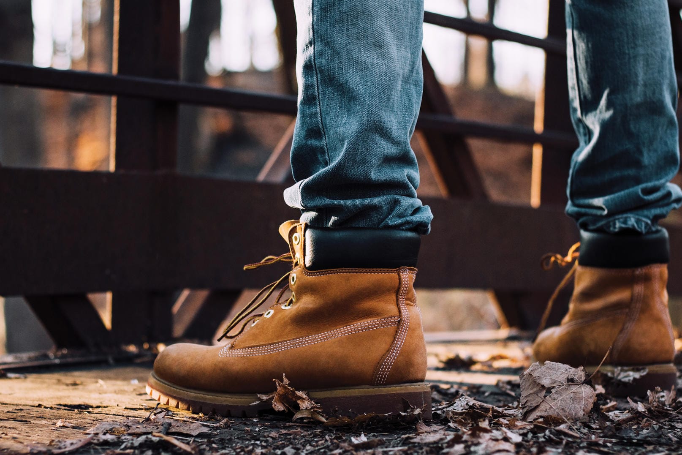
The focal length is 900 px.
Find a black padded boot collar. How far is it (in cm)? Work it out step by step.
Location: (359, 248)
Endpoints: (306, 248), (418, 248)
Apparent size = 418 - 306 = 112 px
Actual size: about 12.1 cm
Depth = focal length * actual size / apparent size = 900 * 12.1 / 112 = 97.2 cm
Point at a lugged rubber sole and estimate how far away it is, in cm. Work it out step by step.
Location: (320, 397)
Endpoints: (148, 393), (430, 401)
Apparent size = sqrt((430 - 148)^2 + (401 - 393)^2) = 282 px
Actual size: about 30.7 cm
Depth = focal length * actual size / apparent size = 900 * 30.7 / 282 = 98.0 cm
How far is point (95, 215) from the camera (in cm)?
140.5
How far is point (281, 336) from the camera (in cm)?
100.2
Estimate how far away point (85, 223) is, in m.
1.397
